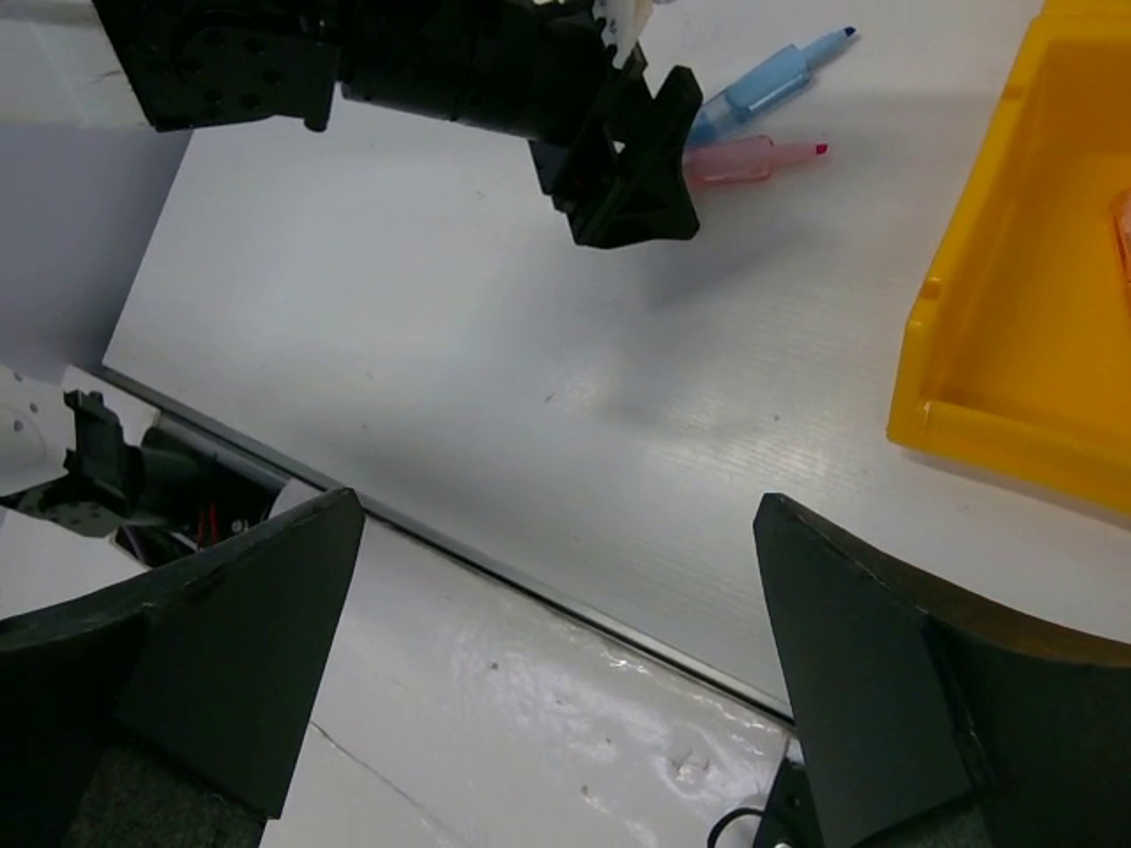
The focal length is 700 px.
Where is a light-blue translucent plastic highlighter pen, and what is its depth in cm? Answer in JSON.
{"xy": [783, 75], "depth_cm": 40.5}
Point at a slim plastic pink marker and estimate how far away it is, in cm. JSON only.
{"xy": [748, 159], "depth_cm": 40.6}
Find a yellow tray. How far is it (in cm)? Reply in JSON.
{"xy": [1015, 363], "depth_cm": 32.6}
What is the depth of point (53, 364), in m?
0.728
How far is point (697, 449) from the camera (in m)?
0.394
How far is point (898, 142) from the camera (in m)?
0.376
